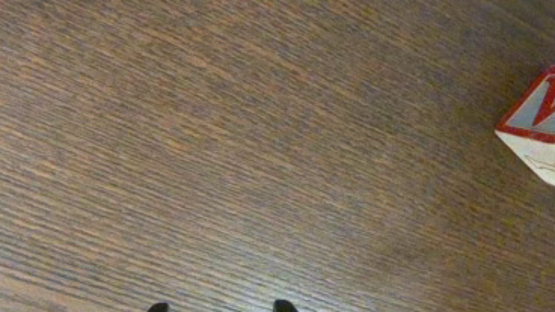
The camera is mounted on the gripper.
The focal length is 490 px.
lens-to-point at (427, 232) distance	0.181 meters.
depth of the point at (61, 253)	0.153 meters.
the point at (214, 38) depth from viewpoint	0.151 meters.
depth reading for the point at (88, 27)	0.142 meters.
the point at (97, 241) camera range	0.155 meters.
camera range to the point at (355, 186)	0.171 meters.
